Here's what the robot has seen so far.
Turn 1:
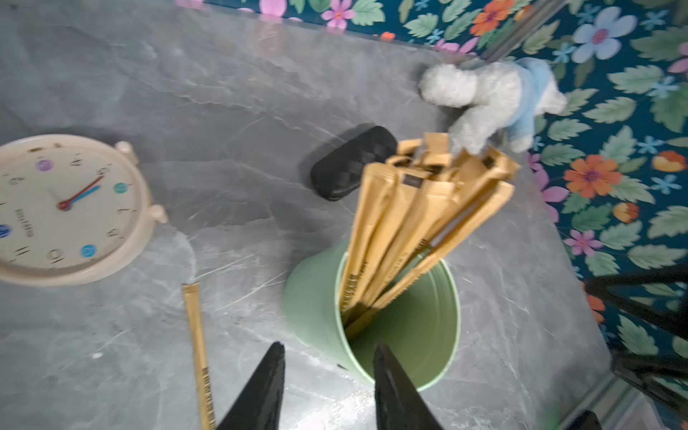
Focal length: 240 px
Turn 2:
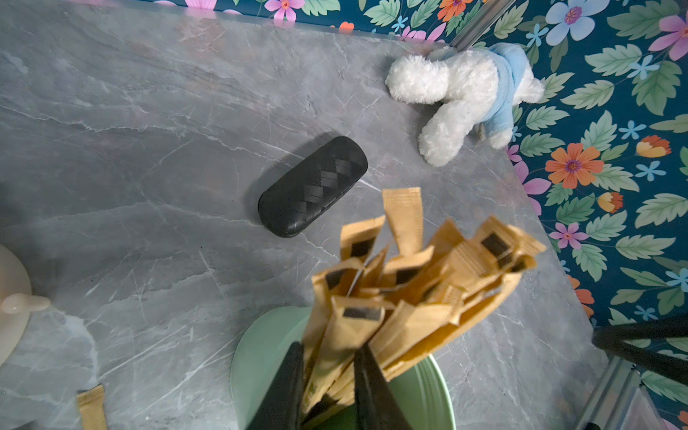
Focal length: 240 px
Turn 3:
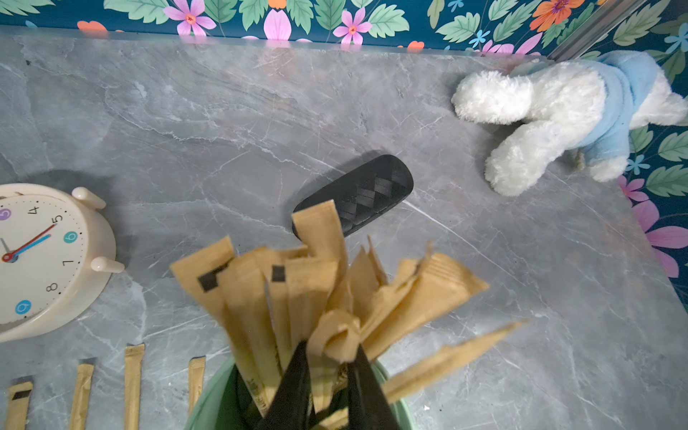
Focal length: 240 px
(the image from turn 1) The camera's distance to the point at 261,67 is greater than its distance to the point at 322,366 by 8.7 centimeters.
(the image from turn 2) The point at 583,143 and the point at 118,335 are 78.1 centimeters apart.
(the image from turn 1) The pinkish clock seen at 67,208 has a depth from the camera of 21.2 centimeters.
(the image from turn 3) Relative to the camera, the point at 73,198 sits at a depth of 22.2 centimeters.
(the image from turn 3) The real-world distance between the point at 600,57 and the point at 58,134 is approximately 71.6 centimeters.
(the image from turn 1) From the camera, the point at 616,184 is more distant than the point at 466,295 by 11.6 centimeters.
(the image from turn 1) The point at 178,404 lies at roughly 22.5 centimeters from the camera.
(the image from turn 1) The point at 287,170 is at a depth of 33.4 centimeters.
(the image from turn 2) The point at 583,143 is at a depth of 48.8 centimeters.
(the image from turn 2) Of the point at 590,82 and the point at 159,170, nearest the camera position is the point at 159,170.
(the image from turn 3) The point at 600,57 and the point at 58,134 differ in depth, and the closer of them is the point at 58,134.
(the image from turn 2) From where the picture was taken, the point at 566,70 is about 48.6 centimeters away.
